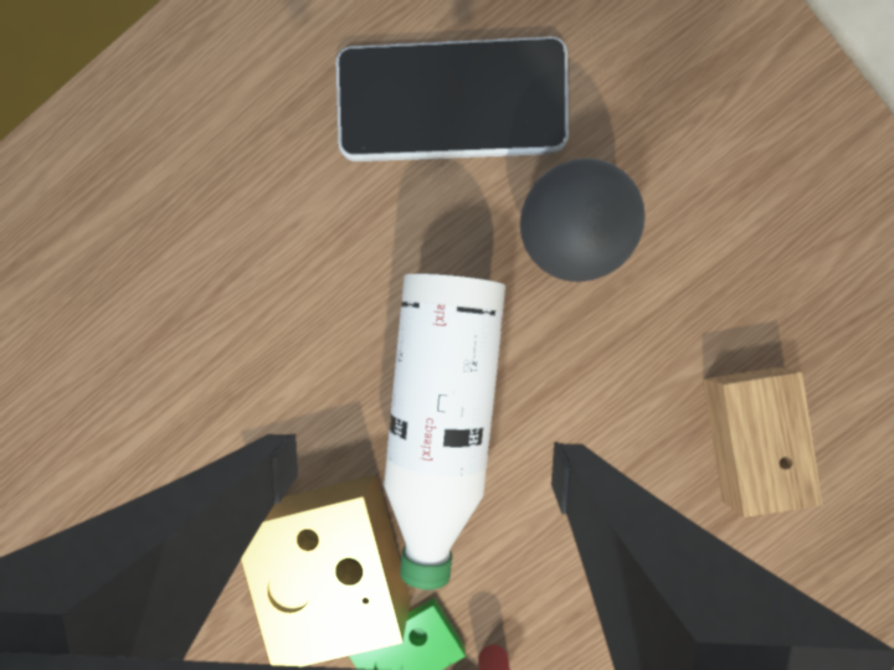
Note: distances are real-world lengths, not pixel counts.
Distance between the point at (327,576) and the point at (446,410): 12.4 cm
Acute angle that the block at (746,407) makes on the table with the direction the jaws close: 79°
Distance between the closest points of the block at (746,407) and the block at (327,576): 21.1 cm
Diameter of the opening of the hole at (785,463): 0.8 cm
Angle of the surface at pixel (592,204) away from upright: 83°
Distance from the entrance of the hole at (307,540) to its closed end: 1.2 cm
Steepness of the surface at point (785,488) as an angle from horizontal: 0°
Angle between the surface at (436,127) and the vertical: 90°
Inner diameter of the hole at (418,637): 1.3 cm
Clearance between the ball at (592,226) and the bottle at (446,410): 2.1 cm
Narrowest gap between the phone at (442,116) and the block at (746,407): 17.0 cm
